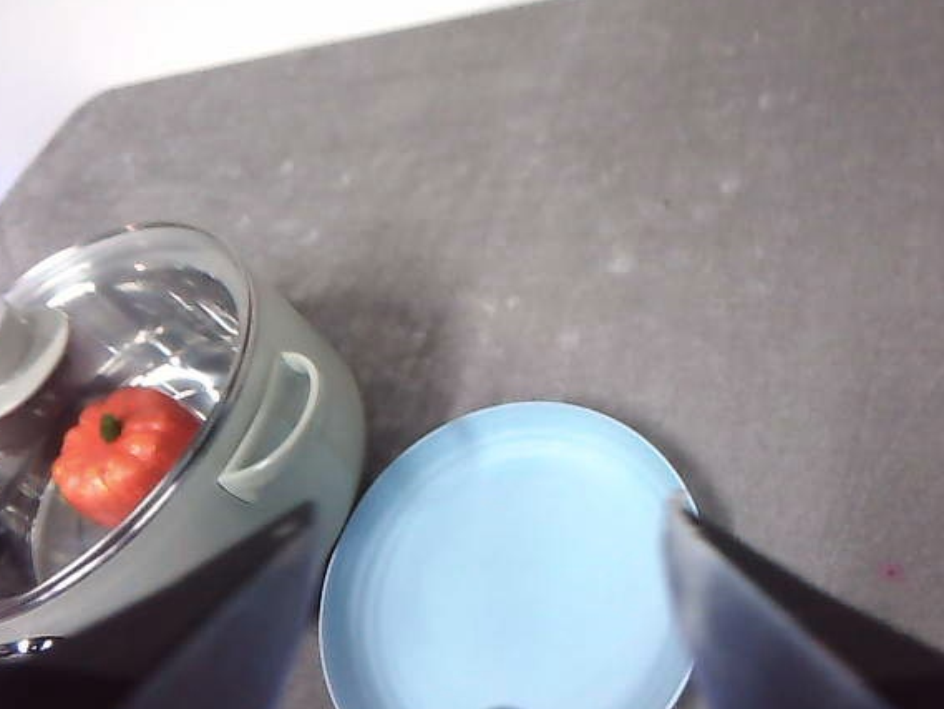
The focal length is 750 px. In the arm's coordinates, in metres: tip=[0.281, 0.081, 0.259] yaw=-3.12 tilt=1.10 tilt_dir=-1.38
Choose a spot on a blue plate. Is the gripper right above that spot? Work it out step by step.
Blue plate: at (505, 580)
Spot straight below the gripper: below the image
Gap right in the image ≈ -0.069 m
Gap up in the image ≈ 0.107 m
Image right, in the arm's axes = (cos(yaw), sin(yaw)) = (cos(-3.12), sin(-3.12)) = (-1.000, -0.022)
Image up, in the arm's axes = (-sin(yaw), cos(yaw)) = (0.022, -1.000)
Move = gap right * image right + gap up * image up = -0.069 * (-1.000, -0.022) + 0.107 * (0.022, -1.000) = (0.071, -0.105) m
Target = tip + move = (0.281, 0.081) + (0.071, -0.105) = (0.352, -0.024) m
Distance to move = sqrt(0.071^2 + (-0.105)^2) = 0.127 m
Lined up (within 0.02 m)? 0.127 >= 0.02, so no
